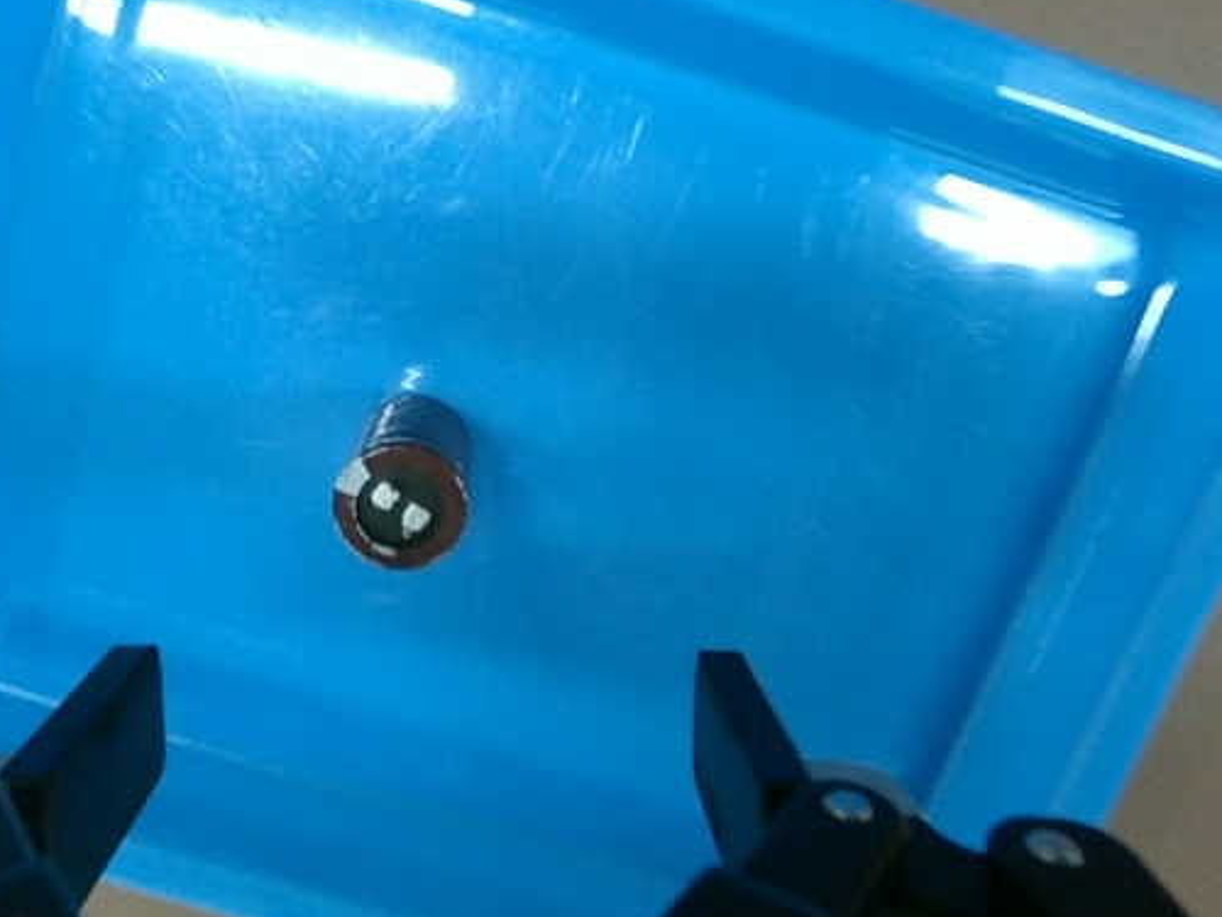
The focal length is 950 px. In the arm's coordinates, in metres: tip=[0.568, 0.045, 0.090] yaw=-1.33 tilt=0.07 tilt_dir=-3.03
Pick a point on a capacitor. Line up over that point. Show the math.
Capacitor: at (399, 497)
Going straight down, the gripper lands at: (451, 527)
Offset right in the image ≈ -0.009 m
Offset up in the image ≈ 0.022 m
Image right, in the arm's axes = (cos(yaw), sin(yaw)) = (cos(-1.33), sin(-1.33)) = (0.238, -0.971)
Image up, in the arm's axes = (-sin(yaw), cos(yaw)) = (0.971, 0.238)
Move = offset right × image right + offset up × image up = -0.009 × (0.238, -0.971) + 0.022 × (0.971, 0.238) = (0.019, 0.014) m
Goal = tip + move = (0.568, 0.045) + (0.019, 0.014) = (0.587, 0.059) m
Length of the move = √(0.019² + 0.014²) = 0.024 m
Lined up before moving (within 0.02 m)? 0.024 ≥ 0.02, so no
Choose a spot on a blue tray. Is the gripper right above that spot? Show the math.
Blue tray: at (829, 304)
Going straight down, the gripper lands at: (451, 527)
Offset right in the image ≈ 0.100 m
Offset up in the image ≈ 0.059 m
Image right, in the arm's axes = (cos(yaw), sin(yaw)) = (cos(-1.33), sin(-1.33)) = (0.238, -0.971)
Image up, in the arm's axes = (-sin(yaw), cos(yaw)) = (0.971, 0.238)
Move = offset right × image right + offset up × image up = 0.100 × (0.238, -0.971) + 0.059 × (0.971, 0.238) = (0.081, -0.083) m
Goal = tip + move = (0.568, 0.045) + (0.081, -0.083) = (0.649, -0.038) m
Length of the move = √(0.081² + (-0.083)²) = 0.116 m
Lined up (within 0.02 m)? 0.116 ≥ 0.02, so no
